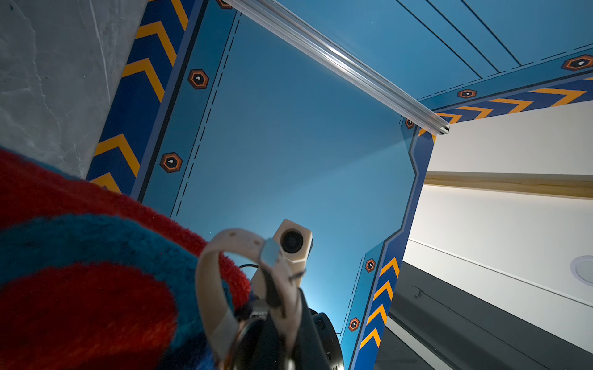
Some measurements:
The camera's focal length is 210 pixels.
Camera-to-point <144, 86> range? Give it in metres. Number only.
0.458
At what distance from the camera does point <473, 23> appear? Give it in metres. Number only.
0.416
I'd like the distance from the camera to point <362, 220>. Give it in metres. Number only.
0.697
